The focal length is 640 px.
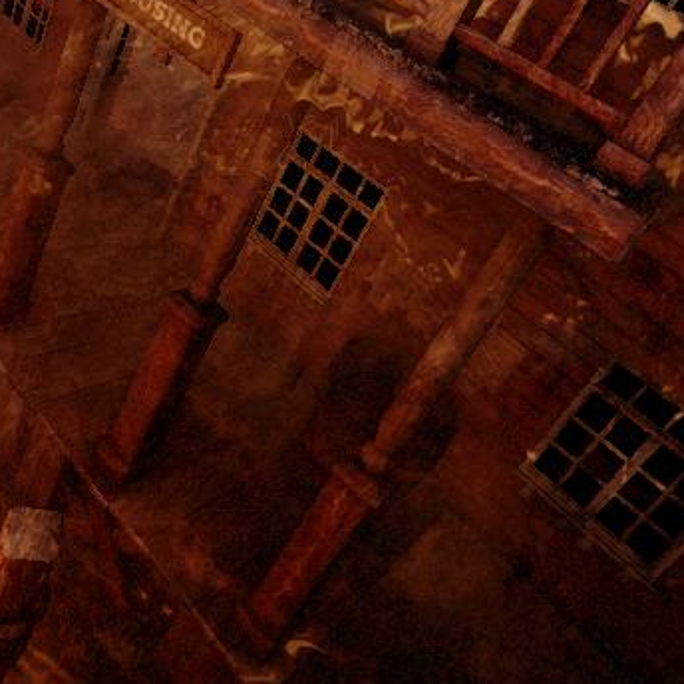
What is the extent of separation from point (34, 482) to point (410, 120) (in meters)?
4.61

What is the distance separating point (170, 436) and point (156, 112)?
8298mm

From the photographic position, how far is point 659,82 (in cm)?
225

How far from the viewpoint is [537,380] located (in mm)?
6027

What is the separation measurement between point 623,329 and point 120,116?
30.2 ft

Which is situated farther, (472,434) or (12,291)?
(472,434)

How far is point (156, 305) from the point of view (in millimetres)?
7110

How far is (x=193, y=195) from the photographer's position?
311 inches

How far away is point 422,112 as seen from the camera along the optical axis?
2.64m

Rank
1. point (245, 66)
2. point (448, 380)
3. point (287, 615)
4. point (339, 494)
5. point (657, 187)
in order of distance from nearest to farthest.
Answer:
1. point (657, 187)
2. point (448, 380)
3. point (339, 494)
4. point (287, 615)
5. point (245, 66)

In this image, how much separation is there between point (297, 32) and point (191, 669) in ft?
14.7

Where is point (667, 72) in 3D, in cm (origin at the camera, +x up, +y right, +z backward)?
(100, 120, -223)

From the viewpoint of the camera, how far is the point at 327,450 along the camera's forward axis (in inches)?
228

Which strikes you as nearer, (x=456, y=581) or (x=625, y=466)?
(x=625, y=466)

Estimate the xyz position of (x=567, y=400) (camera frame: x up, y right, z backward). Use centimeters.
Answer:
(-49, 206, -592)

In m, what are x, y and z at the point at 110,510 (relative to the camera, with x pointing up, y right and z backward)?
(-1.22, -1.74, -5.00)

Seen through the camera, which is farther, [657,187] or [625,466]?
[625,466]

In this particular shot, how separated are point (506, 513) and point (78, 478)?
4.00 m

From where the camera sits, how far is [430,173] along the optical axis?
20.1ft

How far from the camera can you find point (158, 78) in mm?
13537

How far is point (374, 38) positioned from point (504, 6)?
3476 mm

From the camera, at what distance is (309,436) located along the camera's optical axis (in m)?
5.91

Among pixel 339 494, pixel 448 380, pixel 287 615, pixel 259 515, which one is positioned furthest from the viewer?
pixel 259 515
